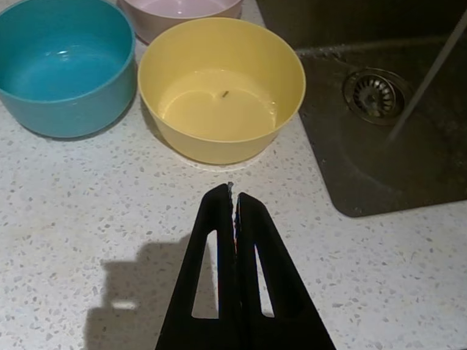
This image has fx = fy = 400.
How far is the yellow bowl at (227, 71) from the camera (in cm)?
31.7
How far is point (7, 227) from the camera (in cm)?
28.8
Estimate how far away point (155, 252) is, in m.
0.28
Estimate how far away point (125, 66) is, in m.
0.28
